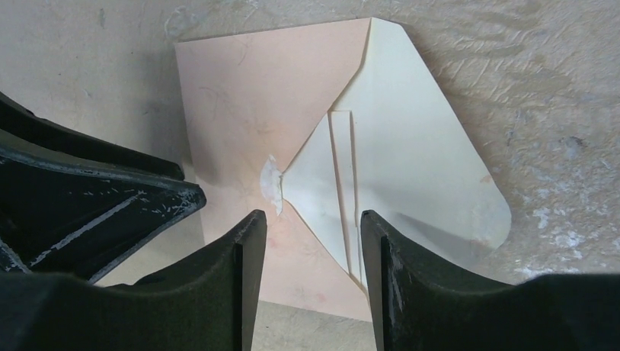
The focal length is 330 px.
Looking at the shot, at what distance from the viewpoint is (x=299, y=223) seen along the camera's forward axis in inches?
7.44

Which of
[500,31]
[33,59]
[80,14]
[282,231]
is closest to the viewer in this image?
[500,31]

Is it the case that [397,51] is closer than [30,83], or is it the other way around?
[397,51]

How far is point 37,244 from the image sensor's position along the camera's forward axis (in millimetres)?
136

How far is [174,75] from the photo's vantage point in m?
0.20

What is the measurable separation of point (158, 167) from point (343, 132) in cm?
11.6

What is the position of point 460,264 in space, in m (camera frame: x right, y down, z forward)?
(0.074, 0.044, 0.160)

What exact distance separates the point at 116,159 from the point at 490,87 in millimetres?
193

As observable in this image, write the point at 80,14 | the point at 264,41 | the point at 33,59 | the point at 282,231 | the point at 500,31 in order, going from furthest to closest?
the point at 33,59 > the point at 80,14 > the point at 282,231 > the point at 264,41 > the point at 500,31

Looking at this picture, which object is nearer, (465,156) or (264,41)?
(465,156)

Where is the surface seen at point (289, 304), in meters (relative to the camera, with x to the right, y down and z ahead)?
(-0.013, 0.082, 0.211)

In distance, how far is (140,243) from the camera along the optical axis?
16.4 cm

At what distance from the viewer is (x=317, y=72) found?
0.16 meters

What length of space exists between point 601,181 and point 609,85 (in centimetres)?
3.7

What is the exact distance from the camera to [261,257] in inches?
5.37

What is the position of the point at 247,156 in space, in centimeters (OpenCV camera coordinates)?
(-3.5, -1.1, 19.1)

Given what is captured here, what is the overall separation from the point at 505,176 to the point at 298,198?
102 millimetres

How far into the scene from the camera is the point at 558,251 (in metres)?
0.14

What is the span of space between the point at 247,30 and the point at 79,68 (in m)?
0.14

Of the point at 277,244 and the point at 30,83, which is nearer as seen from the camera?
the point at 277,244

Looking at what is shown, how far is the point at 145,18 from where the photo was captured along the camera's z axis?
7.77 inches

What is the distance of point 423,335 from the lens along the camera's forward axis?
2.45 inches

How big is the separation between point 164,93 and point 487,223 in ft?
0.64
